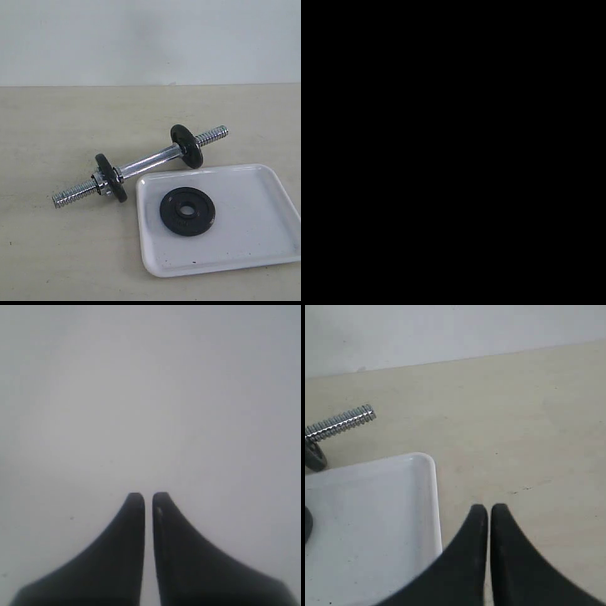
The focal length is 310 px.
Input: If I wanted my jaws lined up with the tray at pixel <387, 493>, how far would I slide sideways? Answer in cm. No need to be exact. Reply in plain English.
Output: 12 cm left, more or less.
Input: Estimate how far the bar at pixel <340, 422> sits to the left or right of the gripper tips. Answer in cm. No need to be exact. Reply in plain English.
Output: From here, 18 cm left.
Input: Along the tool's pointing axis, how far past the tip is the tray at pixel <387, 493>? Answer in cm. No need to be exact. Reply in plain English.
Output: 22 cm or so.
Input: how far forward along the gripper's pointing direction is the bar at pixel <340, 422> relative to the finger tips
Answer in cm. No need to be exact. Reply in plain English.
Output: Roughly 27 cm.
